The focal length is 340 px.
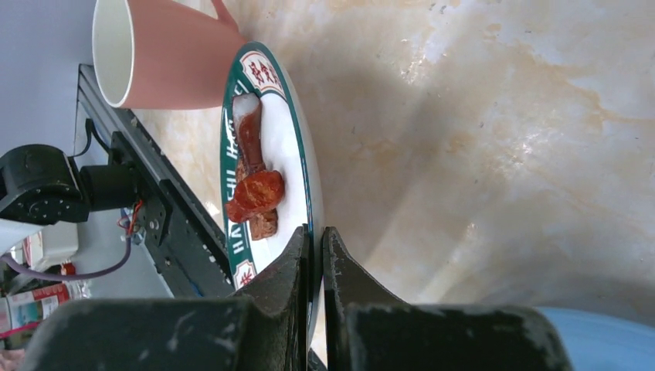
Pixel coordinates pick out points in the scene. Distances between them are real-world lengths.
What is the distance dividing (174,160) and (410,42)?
325mm

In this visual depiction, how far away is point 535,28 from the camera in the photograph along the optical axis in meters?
0.155

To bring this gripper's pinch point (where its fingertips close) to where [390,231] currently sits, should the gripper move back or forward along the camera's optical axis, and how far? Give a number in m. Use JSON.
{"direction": "forward", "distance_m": 0.071}

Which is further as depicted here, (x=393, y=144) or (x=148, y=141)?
(x=148, y=141)

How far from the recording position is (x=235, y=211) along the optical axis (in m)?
0.234

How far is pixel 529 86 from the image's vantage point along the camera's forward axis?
159 mm

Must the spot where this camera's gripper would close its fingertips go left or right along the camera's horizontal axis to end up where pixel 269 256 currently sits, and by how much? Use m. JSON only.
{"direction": "left", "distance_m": 0.039}

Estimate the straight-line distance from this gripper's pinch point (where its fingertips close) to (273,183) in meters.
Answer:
0.073

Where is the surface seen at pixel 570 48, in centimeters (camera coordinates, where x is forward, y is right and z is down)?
(14.7, 10.8, -6.2)

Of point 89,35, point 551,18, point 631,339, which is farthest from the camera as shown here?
point 89,35

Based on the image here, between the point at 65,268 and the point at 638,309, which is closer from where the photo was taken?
the point at 638,309

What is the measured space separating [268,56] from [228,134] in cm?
10.0

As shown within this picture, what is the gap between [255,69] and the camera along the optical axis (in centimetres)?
20.7

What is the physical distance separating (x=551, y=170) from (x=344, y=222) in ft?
0.433

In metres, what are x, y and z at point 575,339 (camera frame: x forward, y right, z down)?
(0.146, 0.109, 0.067)

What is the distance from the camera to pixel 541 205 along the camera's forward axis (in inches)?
6.35

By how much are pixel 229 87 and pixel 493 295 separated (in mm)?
214

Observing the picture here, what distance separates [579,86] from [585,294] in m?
0.095

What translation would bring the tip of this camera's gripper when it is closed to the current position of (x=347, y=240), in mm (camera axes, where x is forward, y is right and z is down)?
(95, 19, 18)

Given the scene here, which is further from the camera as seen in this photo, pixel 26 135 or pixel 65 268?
pixel 65 268

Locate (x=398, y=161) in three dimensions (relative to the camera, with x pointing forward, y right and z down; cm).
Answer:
(21.0, 4.4, -1.7)

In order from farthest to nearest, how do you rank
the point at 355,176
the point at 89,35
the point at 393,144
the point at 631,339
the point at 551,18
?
1. the point at 89,35
2. the point at 355,176
3. the point at 393,144
4. the point at 551,18
5. the point at 631,339

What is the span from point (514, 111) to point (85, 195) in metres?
0.462

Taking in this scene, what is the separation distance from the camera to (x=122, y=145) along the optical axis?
0.494 meters

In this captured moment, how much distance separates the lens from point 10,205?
352mm

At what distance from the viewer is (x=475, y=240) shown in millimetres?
184

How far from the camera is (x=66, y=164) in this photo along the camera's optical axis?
39.9 centimetres
